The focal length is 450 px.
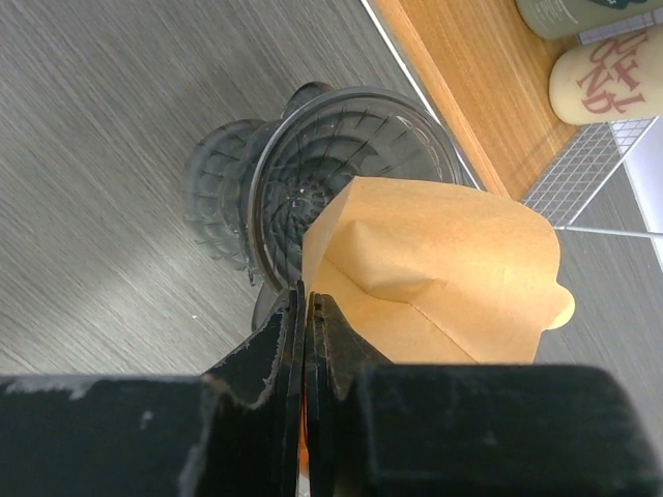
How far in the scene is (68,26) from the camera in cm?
27.4

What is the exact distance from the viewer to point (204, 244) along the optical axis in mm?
333

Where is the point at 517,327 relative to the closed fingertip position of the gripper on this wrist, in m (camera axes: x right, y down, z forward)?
(0.079, 0.011, 0.022)

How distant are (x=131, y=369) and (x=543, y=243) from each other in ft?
0.94

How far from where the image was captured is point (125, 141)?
29.8 cm

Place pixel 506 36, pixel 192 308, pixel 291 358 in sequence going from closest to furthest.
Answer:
pixel 291 358, pixel 192 308, pixel 506 36

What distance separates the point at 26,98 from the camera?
0.27m

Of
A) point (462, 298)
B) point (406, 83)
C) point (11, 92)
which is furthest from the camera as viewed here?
point (406, 83)

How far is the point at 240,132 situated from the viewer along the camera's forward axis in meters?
0.30

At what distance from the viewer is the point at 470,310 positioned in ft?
0.56

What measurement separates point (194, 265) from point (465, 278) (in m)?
0.22

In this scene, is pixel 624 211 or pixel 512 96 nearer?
pixel 512 96

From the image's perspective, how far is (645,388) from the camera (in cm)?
66.4

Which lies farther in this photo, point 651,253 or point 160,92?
point 651,253

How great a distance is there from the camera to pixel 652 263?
2.051 feet

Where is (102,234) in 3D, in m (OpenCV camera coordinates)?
(-0.157, -0.010, 0.299)

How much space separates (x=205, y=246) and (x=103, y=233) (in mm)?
71

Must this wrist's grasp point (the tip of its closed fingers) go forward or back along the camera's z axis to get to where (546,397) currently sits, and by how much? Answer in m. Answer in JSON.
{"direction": "back", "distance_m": 0.115}

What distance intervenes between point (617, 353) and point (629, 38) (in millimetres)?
415

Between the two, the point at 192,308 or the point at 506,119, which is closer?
the point at 192,308

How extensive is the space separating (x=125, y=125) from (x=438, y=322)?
0.25 metres

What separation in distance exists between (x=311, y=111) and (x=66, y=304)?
0.738 feet

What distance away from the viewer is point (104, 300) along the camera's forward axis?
1.000 feet

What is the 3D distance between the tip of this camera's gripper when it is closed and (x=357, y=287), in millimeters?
24

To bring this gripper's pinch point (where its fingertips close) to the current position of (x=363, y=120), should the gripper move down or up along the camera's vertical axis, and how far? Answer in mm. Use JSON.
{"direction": "up", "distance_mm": 77}

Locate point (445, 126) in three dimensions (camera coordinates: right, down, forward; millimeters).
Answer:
(106, -113, 418)

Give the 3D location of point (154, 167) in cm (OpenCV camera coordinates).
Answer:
(-12.4, -5.7, 30.9)
